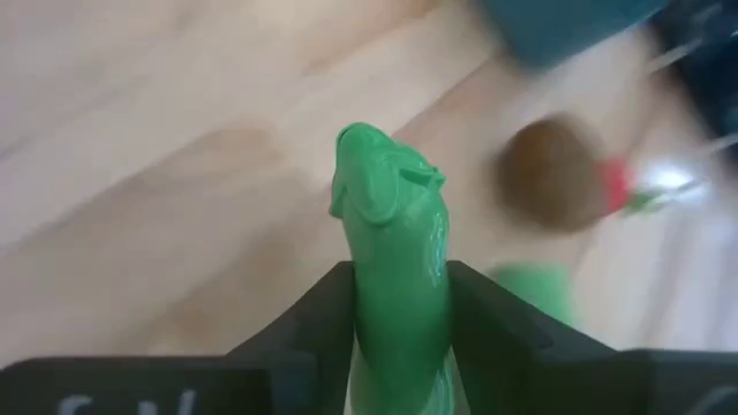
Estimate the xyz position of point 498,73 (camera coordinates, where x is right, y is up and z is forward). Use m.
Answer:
(0.090, 0.092, 0.251)

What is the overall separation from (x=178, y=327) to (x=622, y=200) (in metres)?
0.245

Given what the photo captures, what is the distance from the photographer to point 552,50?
24.2cm

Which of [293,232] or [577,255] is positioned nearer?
[293,232]

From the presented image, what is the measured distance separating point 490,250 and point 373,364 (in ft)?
0.437

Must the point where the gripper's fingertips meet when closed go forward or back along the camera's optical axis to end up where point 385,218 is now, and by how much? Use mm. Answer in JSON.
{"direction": "back", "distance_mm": 22}

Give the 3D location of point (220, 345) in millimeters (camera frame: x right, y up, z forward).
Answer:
(-51, -48, 133)

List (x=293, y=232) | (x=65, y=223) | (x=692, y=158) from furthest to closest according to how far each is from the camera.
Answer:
(x=692, y=158), (x=293, y=232), (x=65, y=223)

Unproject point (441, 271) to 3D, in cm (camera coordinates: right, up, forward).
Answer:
(1.9, -1.5, 9.1)

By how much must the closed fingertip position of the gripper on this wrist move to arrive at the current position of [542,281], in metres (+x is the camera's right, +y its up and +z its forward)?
(0.065, -0.012, 0.050)

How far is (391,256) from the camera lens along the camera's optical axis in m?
0.088

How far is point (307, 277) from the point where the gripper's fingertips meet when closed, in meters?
0.057

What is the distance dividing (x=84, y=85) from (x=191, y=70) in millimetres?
38

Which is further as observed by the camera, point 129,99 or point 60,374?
point 129,99

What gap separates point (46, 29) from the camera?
13.4cm

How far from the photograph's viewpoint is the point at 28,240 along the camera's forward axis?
11.6 centimetres

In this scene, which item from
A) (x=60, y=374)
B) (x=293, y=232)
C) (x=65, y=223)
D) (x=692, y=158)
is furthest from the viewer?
(x=692, y=158)

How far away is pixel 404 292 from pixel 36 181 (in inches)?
4.89

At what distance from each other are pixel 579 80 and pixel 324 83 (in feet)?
0.748

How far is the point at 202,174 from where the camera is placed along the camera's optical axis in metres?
0.146

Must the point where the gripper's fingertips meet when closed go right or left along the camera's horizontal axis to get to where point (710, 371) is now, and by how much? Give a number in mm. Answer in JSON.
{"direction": "right", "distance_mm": 22}

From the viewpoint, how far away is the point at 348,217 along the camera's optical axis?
0.094 m

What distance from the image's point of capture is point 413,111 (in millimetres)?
205

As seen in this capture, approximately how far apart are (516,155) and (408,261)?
0.464 ft

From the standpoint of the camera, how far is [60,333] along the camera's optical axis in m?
0.114

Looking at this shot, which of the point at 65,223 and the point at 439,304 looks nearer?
the point at 439,304

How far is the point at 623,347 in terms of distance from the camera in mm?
237
